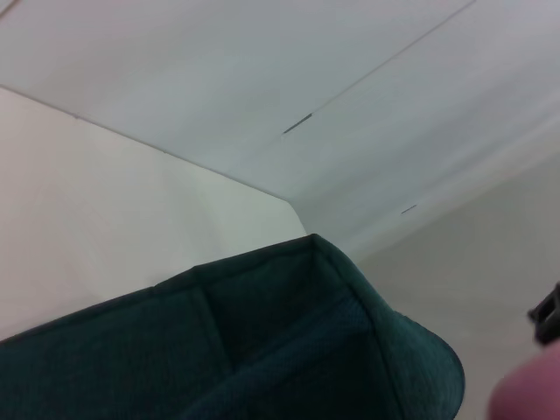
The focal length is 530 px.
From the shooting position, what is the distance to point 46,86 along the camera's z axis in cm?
43.9

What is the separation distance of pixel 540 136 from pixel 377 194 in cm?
45.8

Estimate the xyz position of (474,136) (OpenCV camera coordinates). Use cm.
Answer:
(38.8, -14.9, 104.3)

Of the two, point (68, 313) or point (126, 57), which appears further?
point (126, 57)

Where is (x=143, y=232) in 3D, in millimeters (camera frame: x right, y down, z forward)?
(-119, 18, 486)

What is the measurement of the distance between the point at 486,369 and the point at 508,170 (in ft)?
1.959

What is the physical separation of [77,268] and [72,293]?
0.024 meters

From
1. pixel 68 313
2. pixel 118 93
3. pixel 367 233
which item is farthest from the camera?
pixel 367 233

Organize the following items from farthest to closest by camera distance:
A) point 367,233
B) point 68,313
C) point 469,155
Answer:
point 367,233
point 469,155
point 68,313

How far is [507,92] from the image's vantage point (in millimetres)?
905

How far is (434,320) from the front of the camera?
1.646 m

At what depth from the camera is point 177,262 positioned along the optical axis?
51.0 centimetres

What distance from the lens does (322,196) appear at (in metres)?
0.970

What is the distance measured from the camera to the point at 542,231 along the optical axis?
1.556 meters

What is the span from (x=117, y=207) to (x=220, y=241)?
0.538 ft

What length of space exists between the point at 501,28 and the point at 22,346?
0.655 metres

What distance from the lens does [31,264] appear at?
35.1 centimetres

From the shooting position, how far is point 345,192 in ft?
3.305

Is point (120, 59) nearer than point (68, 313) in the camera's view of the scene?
No

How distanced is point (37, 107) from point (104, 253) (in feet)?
0.449

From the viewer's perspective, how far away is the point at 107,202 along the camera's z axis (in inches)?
18.12

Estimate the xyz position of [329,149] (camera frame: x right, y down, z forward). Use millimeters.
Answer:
(82, -95, 794)

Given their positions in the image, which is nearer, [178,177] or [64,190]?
[64,190]
